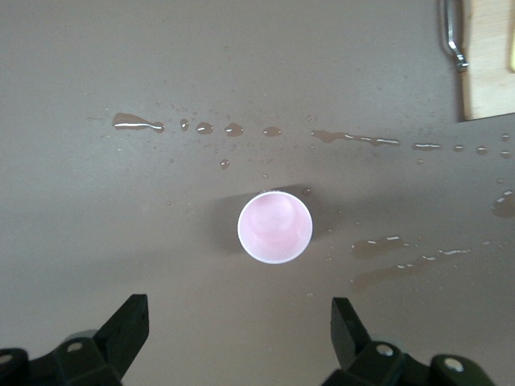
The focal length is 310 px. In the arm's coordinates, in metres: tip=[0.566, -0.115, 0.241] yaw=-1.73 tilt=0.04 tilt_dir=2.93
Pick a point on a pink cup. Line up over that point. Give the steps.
Pink cup: pixel (274, 223)
Spot straight below the gripper: (252, 221)
Error right in the image ≈ 0.029 m
Error up in the image ≈ -0.002 m
Image right, in the arm's axes = (cos(yaw), sin(yaw)) = (cos(-1.73), sin(-1.73)) = (-0.159, -0.987)
Image up, in the arm's axes = (-sin(yaw), cos(yaw)) = (0.987, -0.159)
Move = error right · image right + error up · image up = 0.029 · (-0.159, -0.987) + (-0.002) · (0.987, -0.159) = (-0.007, -0.028) m
Goal = tip + move = (0.566, -0.115) + (-0.007, -0.028) = (0.559, -0.143) m
Distance to move = √((-0.007)² + (-0.028)²) = 0.029 m
Already lined up (within 0.02 m)? 0.029 ≥ 0.02, so no
